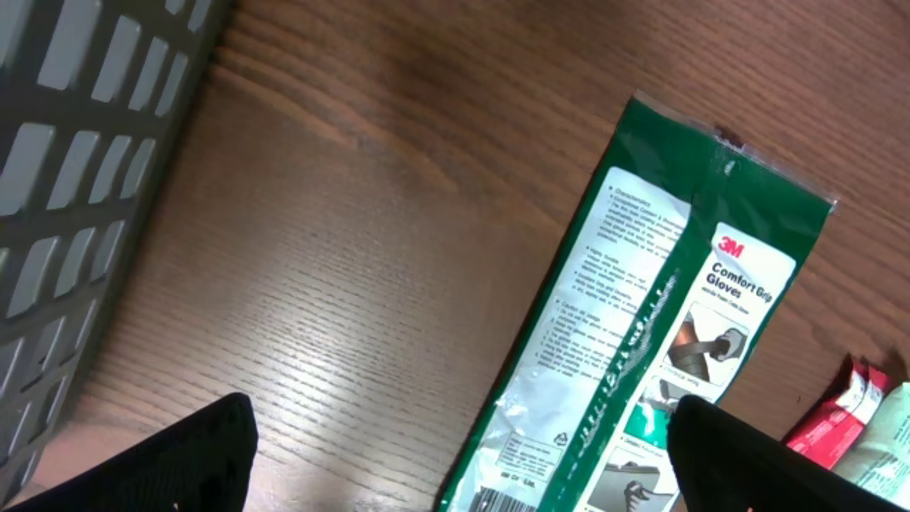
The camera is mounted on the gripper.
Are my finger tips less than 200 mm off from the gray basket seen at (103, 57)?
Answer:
yes
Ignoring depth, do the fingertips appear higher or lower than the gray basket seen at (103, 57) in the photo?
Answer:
In the photo, the fingertips appear lower than the gray basket seen at (103, 57).
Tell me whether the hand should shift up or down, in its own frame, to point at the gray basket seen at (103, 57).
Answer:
For pointing at the gray basket seen at (103, 57), the required vertical shift in the gripper frame is up.
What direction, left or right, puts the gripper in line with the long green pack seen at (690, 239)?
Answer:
Aligning the TCP with the long green pack seen at (690, 239) requires a shift to the right.
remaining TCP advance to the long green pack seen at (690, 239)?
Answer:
The along-axis distance from the fingertips to the long green pack seen at (690, 239) works out to 0.161 m.
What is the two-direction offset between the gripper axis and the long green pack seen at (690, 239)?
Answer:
The alignment correction needed for the long green pack seen at (690, 239) in the gripper's frame is 0.128 m to the right and 0.030 m down.
